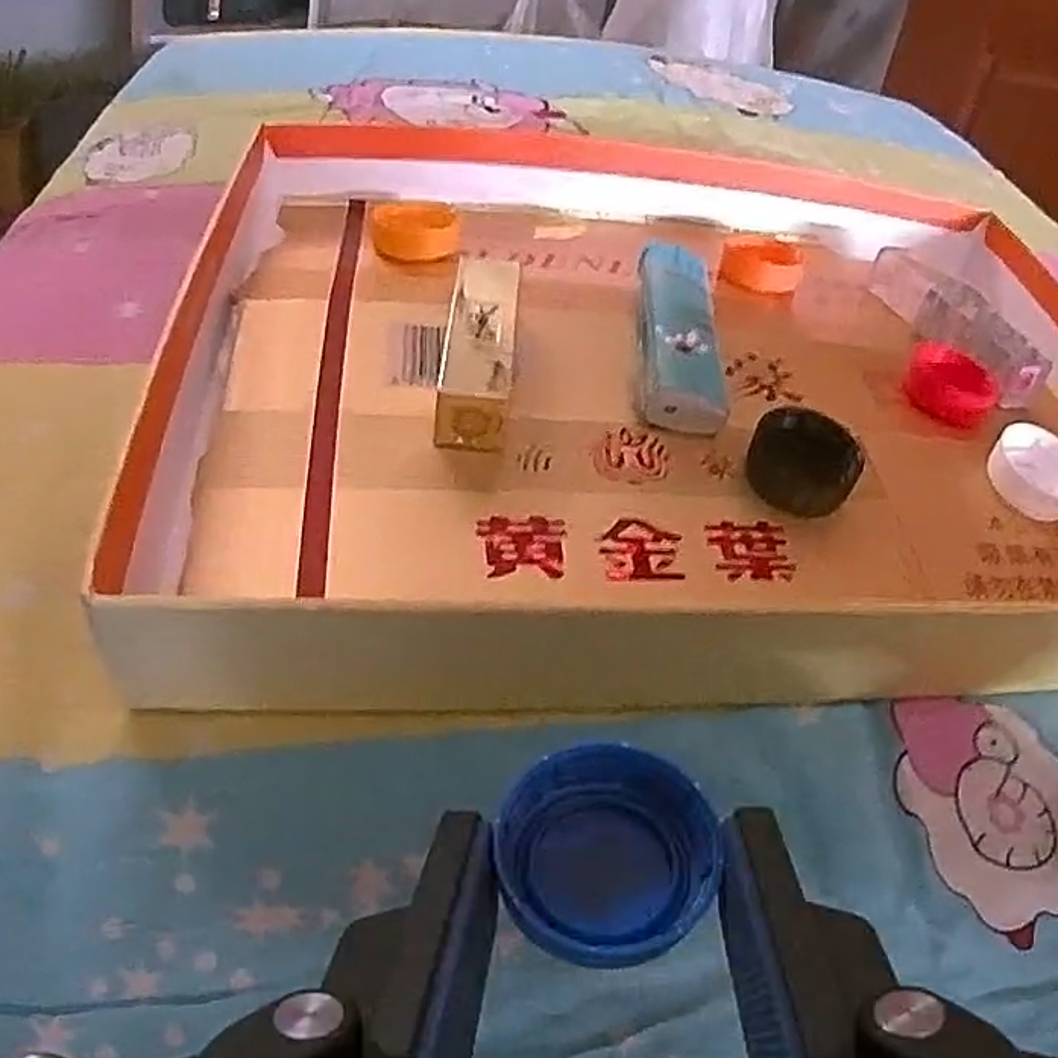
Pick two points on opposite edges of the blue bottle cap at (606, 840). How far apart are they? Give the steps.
Actual size ≈ 3.0 cm
Endpoints: (606, 744), (606, 966)
Apparent size = 966 - 744 = 222 px
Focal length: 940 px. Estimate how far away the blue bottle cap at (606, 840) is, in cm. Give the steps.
Distance = focal length × actual size / apparent size = 940 × 3.0 / 222 = 12.7 cm
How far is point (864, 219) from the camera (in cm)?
35.1
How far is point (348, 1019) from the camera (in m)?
0.077
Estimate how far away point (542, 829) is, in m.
0.121
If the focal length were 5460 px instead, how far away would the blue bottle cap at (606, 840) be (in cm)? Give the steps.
Distance = focal length × actual size / apparent size = 5460 × 3.0 / 222 = 73.8 cm
